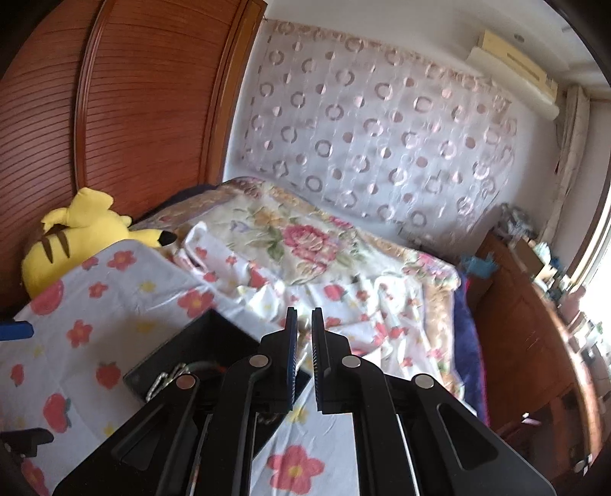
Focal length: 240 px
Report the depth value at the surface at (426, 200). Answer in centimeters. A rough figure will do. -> 169 centimeters
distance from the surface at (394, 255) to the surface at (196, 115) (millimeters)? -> 1202 millimeters
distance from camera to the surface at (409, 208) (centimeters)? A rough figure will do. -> 178 centimeters
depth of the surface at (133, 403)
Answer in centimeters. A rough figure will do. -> 16 centimeters
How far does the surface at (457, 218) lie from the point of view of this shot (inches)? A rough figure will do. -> 64 inches
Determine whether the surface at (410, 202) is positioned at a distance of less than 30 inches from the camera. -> Nope
